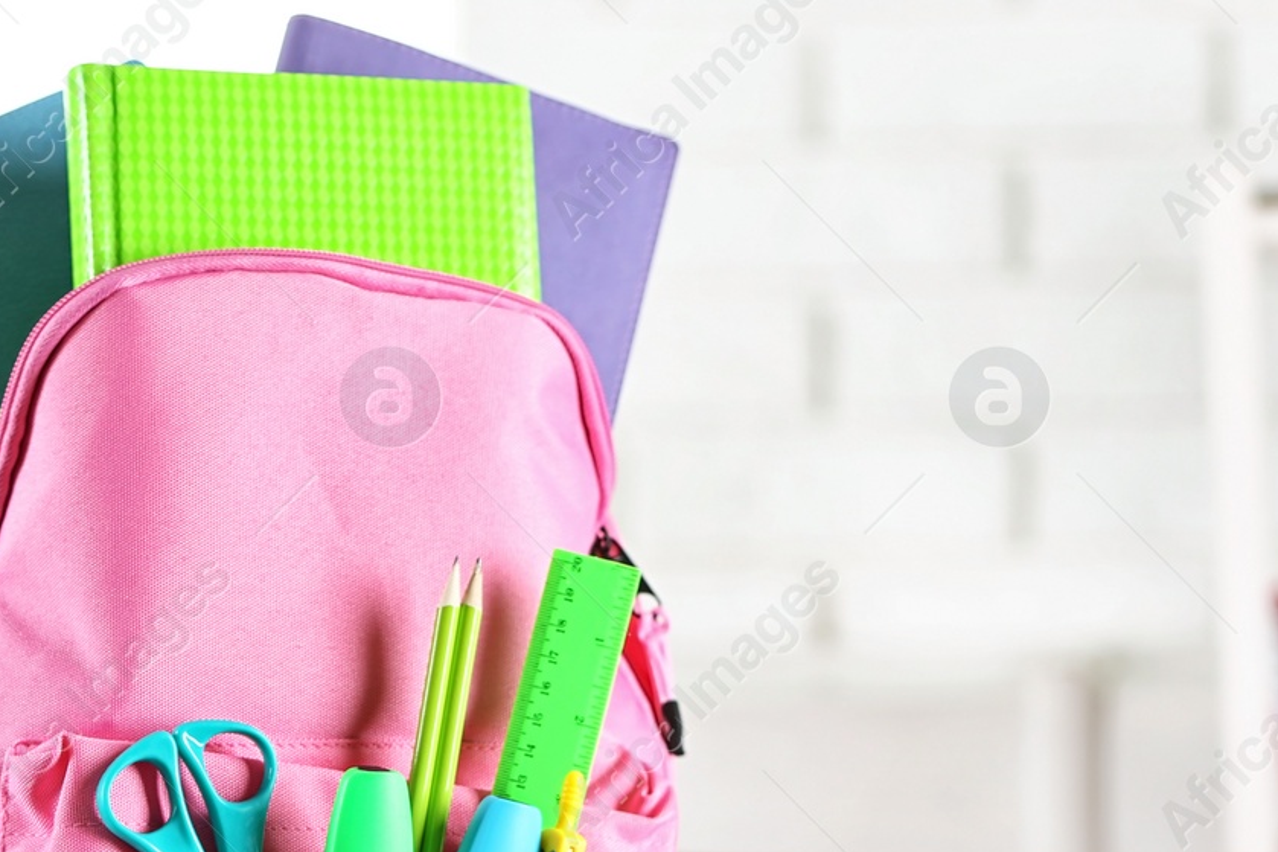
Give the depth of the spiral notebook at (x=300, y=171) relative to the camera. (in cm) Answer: 121.4
